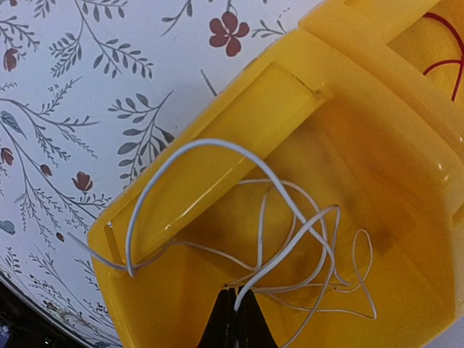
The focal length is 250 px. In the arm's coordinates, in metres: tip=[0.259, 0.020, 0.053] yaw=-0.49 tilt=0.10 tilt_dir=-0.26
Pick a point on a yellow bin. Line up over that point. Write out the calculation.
Yellow bin: at (239, 109)
Where the gripper would land: (227, 233)
Error right in the image ≈ 0.003 m
Error up in the image ≈ 0.074 m
Image right, in the arm's axes = (cos(yaw), sin(yaw)) = (cos(-0.49), sin(-0.49)) = (0.882, -0.471)
Image up, in the arm's axes = (-sin(yaw), cos(yaw)) = (0.471, 0.882)
Move = error right · image right + error up · image up = 0.003 · (0.882, -0.471) + 0.074 · (0.471, 0.882) = (0.037, 0.064) m
New position = tip + move = (0.259, 0.020) + (0.037, 0.064) = (0.296, 0.084) m
Distance to move = √(0.037² + 0.064²) = 0.074 m
Lined up before the move (within 0.02 m)? 0.074 ≥ 0.02, so no
